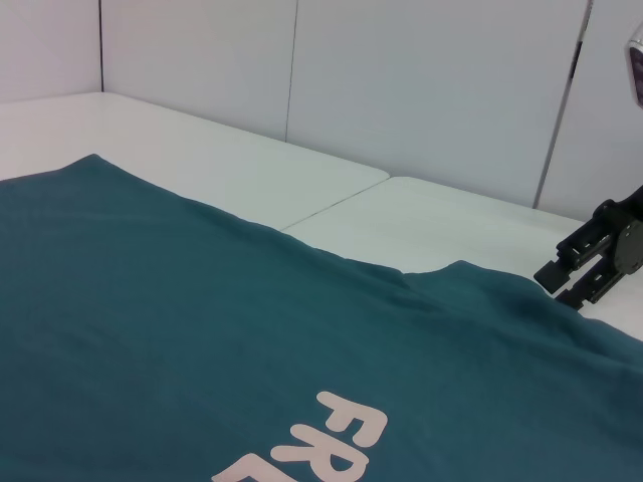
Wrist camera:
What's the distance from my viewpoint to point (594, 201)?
76.1 cm

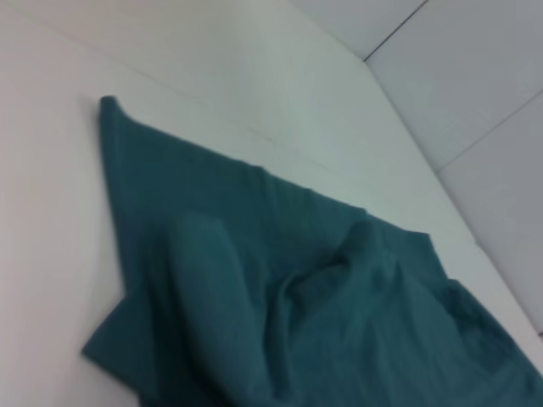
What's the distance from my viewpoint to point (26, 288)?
26.7 cm

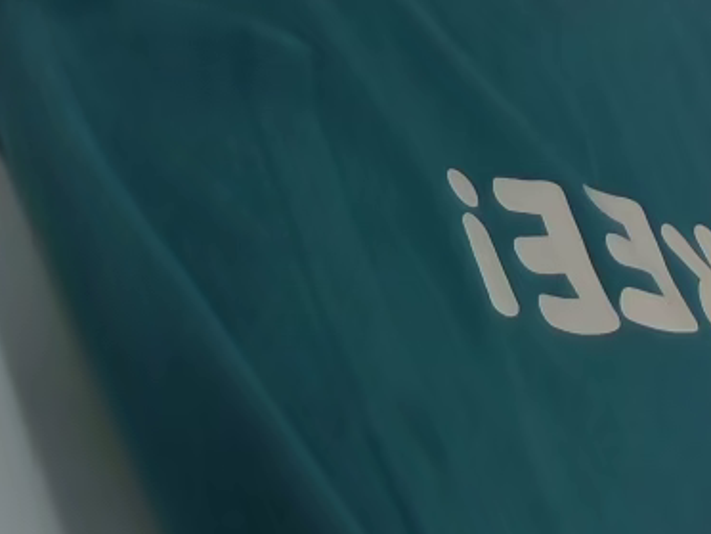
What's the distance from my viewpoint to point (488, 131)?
36.5 cm

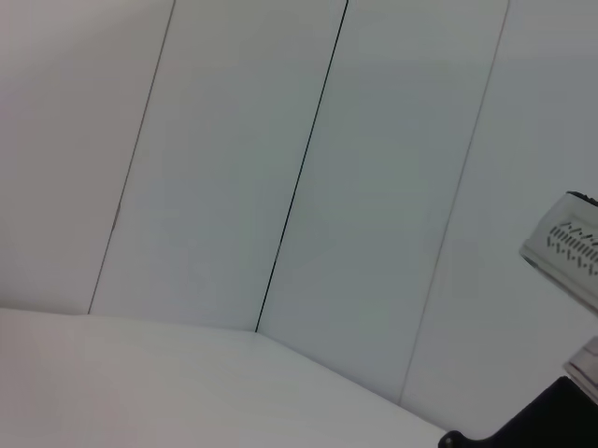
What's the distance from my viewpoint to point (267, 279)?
124.5 cm

